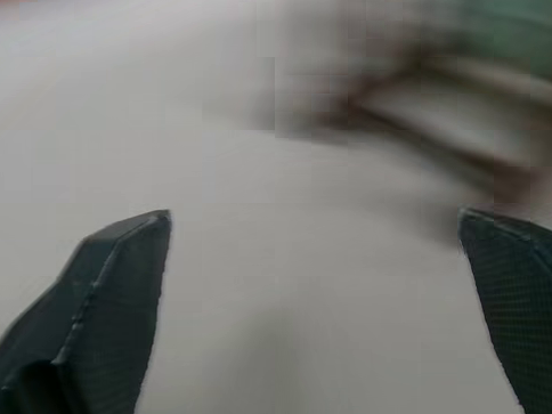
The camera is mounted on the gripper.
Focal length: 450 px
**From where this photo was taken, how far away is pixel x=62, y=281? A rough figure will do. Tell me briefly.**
Relative to the camera, pixel x=62, y=281 sits at a depth of 7 cm.

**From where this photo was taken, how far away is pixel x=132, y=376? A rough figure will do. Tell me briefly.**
Relative to the camera, pixel x=132, y=376 sits at a depth of 8 cm.

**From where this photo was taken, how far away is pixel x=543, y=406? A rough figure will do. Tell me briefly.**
Relative to the camera, pixel x=543, y=406 sits at a depth of 7 cm.

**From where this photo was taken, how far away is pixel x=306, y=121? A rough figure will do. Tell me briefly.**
Relative to the camera, pixel x=306, y=121 sits at a depth of 23 cm.

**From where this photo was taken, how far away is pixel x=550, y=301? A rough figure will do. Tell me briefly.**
Relative to the camera, pixel x=550, y=301 sits at a depth of 7 cm.

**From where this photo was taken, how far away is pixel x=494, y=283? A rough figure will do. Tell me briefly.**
Relative to the camera, pixel x=494, y=283 sits at a depth of 9 cm.

